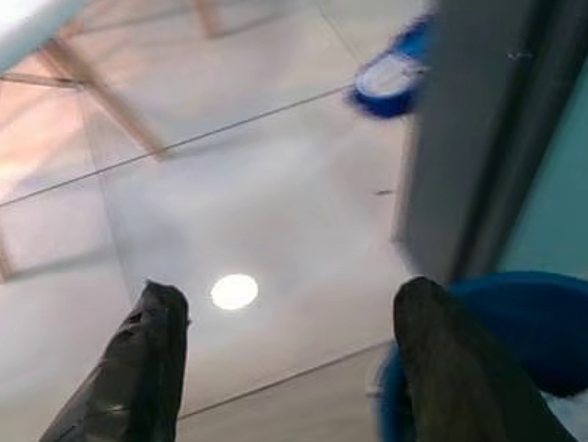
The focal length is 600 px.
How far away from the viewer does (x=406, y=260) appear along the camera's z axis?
3.163 ft

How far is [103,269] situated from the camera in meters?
0.981

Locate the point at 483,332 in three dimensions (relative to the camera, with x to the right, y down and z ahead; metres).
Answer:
(0.027, 0.016, 0.088)

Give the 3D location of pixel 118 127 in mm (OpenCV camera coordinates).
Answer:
(-357, -189, 1196)

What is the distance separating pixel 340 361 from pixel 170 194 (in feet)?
1.432

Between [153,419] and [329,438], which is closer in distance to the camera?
[153,419]

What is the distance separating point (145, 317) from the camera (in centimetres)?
8.8

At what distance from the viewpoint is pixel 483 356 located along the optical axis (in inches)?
3.25

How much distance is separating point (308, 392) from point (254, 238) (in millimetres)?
280

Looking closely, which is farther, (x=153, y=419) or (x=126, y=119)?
(x=126, y=119)

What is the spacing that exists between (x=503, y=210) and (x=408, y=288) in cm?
60.8

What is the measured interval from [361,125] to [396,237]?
0.270 m

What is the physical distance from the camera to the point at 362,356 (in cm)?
87.8

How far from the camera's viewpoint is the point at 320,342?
2.921 feet

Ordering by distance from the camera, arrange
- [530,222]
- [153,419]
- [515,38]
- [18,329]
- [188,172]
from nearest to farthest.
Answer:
[153,419]
[515,38]
[530,222]
[18,329]
[188,172]

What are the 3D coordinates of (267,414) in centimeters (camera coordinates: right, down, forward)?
(-3.8, 27.3, 83.4)

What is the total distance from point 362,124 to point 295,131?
12.7 centimetres

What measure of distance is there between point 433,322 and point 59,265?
0.992 metres

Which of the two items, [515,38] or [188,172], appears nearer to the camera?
[515,38]

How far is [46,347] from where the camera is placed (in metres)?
0.895

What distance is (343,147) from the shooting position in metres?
1.125

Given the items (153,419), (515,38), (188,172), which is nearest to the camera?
(153,419)

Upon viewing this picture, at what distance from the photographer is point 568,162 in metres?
0.620
